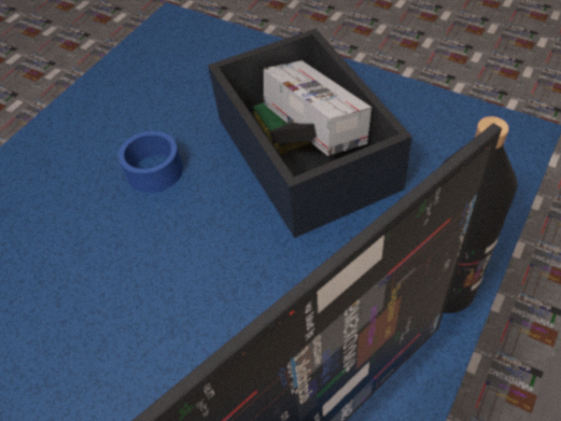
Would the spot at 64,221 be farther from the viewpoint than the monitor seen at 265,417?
Yes
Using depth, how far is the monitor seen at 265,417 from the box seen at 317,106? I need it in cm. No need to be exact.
57 cm
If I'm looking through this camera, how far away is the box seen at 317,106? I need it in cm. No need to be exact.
89 cm
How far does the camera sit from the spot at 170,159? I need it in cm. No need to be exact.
95 cm
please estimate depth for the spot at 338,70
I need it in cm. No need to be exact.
97 cm
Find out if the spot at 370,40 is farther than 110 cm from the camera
Yes
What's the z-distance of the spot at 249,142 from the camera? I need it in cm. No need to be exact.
92 cm
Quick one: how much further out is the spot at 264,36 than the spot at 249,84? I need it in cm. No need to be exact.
19 cm
